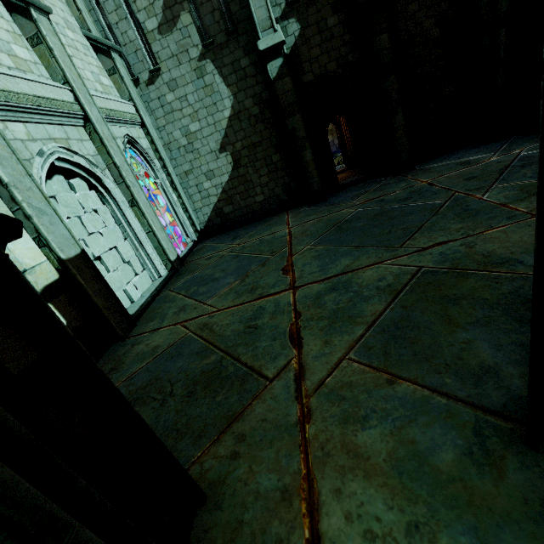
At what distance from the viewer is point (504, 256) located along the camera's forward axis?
392cm

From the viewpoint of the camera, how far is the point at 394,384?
9.11 feet

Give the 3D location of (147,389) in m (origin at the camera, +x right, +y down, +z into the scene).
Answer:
(-1.88, 1.78, 4.12)

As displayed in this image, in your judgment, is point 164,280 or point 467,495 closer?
point 467,495

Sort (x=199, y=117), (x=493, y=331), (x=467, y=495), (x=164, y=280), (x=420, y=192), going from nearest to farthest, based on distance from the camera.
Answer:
(x=467, y=495) → (x=493, y=331) → (x=420, y=192) → (x=164, y=280) → (x=199, y=117)

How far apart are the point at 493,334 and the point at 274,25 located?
10560mm

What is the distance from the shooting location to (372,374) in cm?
297

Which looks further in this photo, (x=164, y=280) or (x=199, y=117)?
(x=199, y=117)

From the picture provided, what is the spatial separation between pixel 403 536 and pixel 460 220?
5254 mm

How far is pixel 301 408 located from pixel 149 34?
486 inches

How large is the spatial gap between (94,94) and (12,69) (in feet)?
6.90

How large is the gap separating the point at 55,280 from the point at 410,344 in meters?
6.03

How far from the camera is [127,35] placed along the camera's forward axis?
9312 millimetres

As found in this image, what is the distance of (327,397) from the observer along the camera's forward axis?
9.59ft

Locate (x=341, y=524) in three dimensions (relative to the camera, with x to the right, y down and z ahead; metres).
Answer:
(0.50, 1.83, 1.97)

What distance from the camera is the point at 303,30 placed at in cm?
908

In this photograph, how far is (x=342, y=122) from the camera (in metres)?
12.9

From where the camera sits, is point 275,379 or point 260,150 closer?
point 275,379

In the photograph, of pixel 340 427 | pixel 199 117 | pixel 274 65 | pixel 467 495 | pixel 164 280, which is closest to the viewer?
pixel 467 495

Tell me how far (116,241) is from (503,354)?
8327 millimetres

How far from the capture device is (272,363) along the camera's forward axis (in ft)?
12.0

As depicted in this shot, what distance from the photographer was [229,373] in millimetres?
3789

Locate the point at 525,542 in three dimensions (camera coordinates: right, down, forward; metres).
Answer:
(1.50, 1.60, 1.61)
